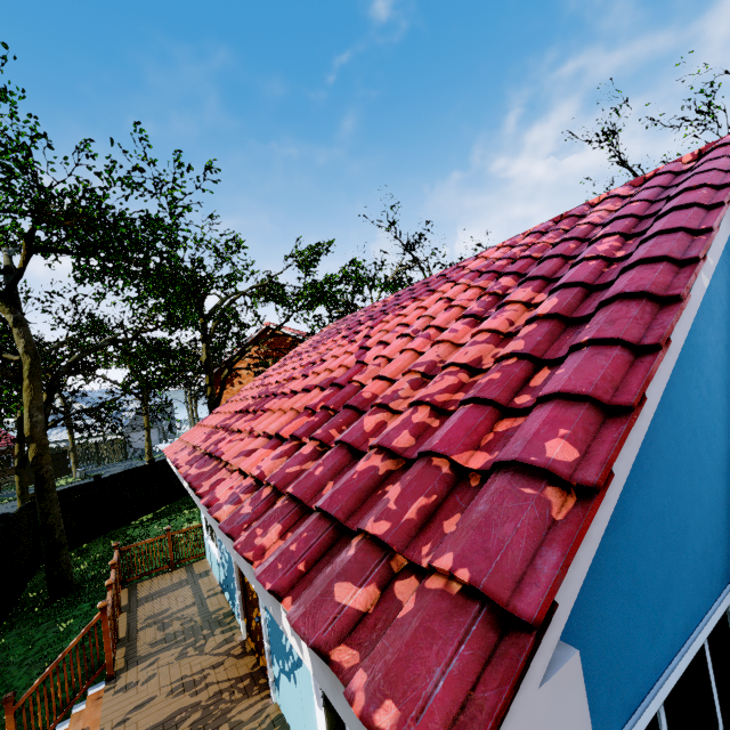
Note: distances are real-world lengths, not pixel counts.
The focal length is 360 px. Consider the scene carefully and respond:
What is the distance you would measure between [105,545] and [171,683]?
11.4m

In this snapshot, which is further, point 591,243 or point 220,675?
point 220,675

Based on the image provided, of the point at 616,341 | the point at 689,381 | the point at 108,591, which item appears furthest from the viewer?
the point at 108,591

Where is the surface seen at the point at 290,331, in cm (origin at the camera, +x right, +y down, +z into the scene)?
(-519, -234, 2534)

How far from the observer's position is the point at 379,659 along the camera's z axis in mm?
1222

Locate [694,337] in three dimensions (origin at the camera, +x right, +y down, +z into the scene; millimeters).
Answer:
(2689, -228, 2982)

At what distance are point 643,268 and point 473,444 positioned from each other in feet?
5.74

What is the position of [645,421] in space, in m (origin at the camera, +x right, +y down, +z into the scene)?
(1.30, 0.26, 1.70)

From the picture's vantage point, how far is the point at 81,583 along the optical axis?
11.1 m

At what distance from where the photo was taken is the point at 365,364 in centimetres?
497

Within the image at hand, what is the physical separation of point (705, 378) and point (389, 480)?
282 centimetres

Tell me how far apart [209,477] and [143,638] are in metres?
4.50

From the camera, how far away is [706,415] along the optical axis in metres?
2.92

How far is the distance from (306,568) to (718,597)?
298 cm

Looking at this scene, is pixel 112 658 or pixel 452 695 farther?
pixel 112 658

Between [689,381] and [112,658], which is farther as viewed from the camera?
[112,658]

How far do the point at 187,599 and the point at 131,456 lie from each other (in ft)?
144

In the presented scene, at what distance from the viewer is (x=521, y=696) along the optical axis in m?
1.07

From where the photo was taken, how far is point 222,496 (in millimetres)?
3814

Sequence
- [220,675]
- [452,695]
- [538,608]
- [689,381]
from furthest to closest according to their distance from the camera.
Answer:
1. [220,675]
2. [689,381]
3. [538,608]
4. [452,695]

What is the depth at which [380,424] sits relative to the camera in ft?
9.88

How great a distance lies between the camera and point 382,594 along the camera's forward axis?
5.13 feet

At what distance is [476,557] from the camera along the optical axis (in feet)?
4.35
